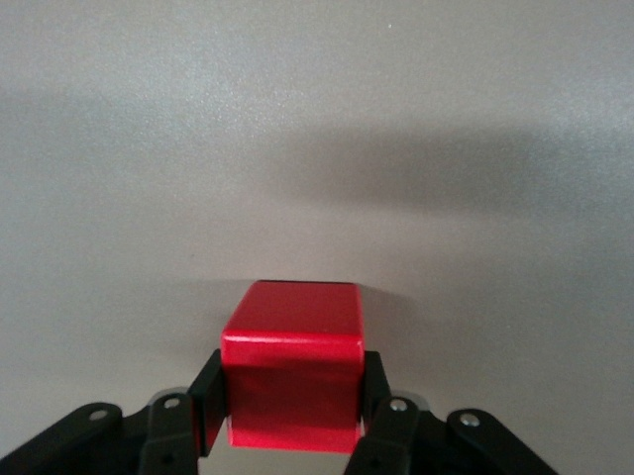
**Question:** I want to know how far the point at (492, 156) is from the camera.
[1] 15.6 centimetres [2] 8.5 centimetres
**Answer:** [1]

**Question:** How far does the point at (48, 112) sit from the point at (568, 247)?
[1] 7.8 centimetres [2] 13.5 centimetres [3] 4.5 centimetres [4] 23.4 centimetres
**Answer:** [4]

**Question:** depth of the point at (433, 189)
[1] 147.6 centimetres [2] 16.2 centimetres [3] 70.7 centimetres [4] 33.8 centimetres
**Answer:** [2]

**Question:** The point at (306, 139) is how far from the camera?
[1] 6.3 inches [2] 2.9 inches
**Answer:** [1]

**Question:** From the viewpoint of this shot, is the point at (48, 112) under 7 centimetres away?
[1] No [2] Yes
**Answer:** [1]

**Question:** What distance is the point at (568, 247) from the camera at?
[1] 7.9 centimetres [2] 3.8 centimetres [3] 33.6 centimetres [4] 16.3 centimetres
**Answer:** [4]

